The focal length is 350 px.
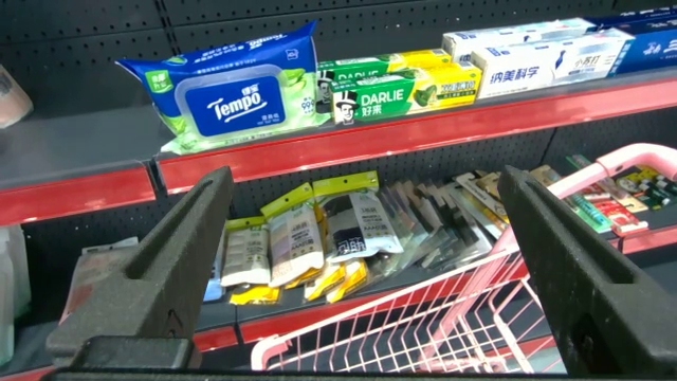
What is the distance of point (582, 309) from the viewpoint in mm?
84

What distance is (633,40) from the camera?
1.593ft

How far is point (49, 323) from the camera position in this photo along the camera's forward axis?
0.671 metres

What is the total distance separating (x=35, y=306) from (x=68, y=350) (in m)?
0.873

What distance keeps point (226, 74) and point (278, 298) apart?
1.730 feet

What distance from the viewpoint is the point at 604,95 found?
50.2cm

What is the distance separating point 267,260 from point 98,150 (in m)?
0.420

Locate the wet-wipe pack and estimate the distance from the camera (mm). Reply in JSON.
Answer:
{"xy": [227, 90], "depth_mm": 368}

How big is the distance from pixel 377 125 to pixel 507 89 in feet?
0.654

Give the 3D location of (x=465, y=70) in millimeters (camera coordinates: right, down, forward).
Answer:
(170, -158, 457)

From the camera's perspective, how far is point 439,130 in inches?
18.62

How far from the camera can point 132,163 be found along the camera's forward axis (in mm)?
390

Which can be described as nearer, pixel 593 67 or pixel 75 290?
pixel 593 67

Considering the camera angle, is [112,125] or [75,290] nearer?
[112,125]

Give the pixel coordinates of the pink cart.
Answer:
[444,318]

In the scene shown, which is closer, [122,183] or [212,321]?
[122,183]

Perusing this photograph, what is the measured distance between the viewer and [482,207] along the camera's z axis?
859mm

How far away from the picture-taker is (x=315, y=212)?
81.2 centimetres

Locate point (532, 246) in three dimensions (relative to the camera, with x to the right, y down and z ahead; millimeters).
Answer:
(62, 18, 110)
